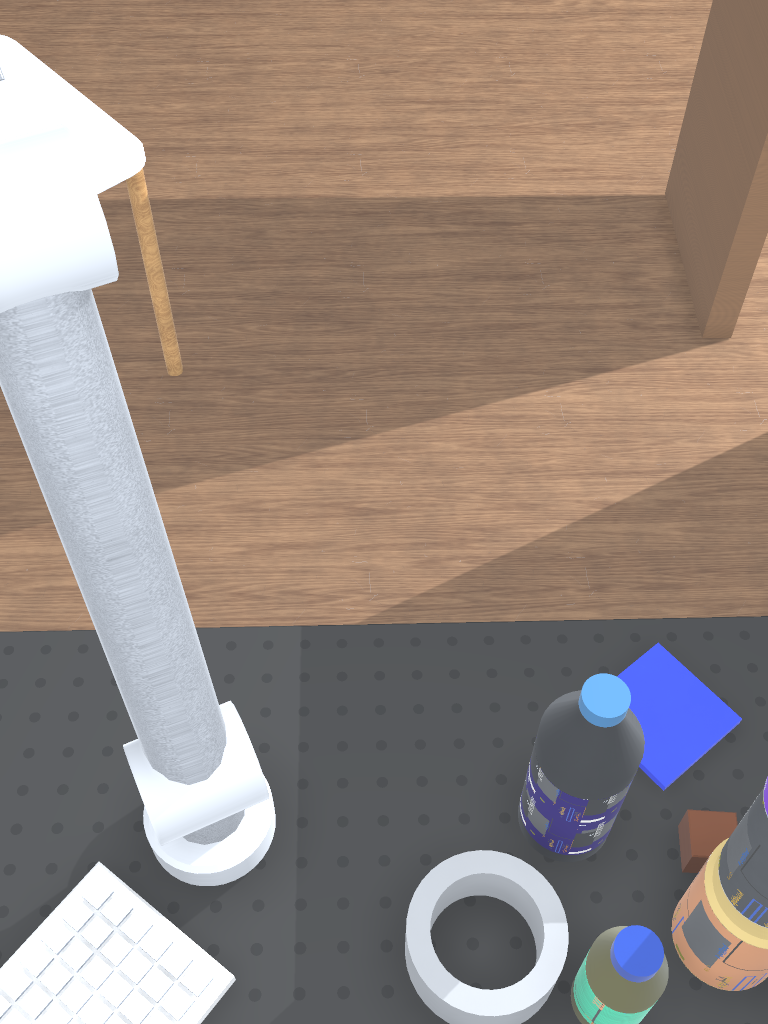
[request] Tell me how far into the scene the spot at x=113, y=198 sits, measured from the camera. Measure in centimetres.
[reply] I'd estimate 230.7 cm.
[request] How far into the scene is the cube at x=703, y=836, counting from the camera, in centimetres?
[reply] Close to 82.2 cm.
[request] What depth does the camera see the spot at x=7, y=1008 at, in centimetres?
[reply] 77.0 cm, roughly.
